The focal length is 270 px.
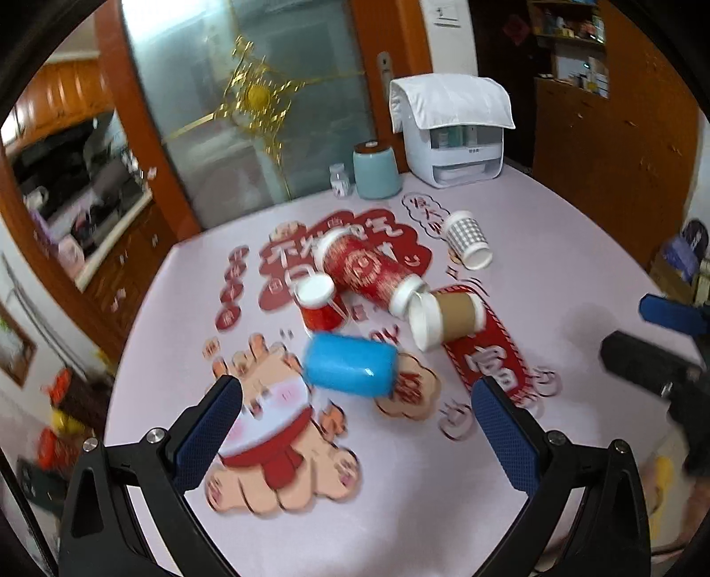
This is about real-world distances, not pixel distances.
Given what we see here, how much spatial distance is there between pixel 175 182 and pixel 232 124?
23.5 cm

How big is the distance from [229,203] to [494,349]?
2.627 feet

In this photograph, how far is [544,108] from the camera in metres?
1.317

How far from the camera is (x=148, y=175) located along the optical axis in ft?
1.850

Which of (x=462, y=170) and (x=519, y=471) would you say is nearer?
(x=519, y=471)

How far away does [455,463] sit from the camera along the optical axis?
0.813 feet

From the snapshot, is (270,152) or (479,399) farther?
(270,152)

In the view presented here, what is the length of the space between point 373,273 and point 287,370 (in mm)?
183

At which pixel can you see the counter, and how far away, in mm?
(554, 274), 392 mm

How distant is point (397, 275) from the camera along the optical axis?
1.187 feet

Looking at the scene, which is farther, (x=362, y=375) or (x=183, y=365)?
(x=183, y=365)

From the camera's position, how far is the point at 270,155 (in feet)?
2.229

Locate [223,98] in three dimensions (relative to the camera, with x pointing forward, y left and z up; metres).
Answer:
(0.517, 0.346, 0.542)

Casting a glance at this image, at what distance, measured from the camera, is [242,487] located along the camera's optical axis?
0.855 feet

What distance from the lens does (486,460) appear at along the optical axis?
24.0 centimetres

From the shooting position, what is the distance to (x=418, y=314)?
343 mm

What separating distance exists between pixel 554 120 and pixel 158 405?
260.7cm

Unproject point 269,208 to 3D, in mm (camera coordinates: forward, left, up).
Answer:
(796, 265, 293)
